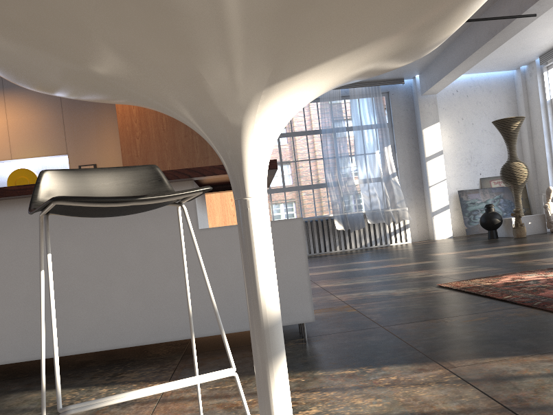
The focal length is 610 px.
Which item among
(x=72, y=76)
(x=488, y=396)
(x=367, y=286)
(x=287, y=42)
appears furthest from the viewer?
(x=367, y=286)

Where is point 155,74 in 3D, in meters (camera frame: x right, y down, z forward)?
(-0.16, -0.18, 0.84)

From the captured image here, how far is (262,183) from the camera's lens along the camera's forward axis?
946mm

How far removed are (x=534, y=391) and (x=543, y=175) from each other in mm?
13744

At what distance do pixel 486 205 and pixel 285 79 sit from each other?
11609mm

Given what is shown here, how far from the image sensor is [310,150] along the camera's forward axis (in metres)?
14.7

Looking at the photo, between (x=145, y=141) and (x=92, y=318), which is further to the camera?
(x=145, y=141)

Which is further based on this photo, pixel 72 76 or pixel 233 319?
pixel 233 319

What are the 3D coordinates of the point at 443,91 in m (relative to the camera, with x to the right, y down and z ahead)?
(4.15, -2.90, 14.98)

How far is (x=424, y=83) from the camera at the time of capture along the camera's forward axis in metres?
14.1

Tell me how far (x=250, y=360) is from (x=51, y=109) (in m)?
3.82

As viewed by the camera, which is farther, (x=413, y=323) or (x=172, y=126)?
(x=172, y=126)

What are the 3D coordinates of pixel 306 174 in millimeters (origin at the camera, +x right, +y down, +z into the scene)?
(714, -783, 14673)

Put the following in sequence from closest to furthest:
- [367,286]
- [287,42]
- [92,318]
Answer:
1. [287,42]
2. [92,318]
3. [367,286]

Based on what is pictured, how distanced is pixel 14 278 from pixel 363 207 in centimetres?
1210

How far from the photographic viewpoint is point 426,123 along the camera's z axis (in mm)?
14534

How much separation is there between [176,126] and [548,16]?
8.61 meters

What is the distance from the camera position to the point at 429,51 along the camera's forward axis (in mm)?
1143

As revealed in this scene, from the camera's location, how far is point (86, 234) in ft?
10.3

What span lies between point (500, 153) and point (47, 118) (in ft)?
39.4

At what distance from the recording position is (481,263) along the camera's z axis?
6551 millimetres

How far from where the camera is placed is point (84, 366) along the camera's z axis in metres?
3.33

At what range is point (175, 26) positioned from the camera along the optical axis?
2.44 feet
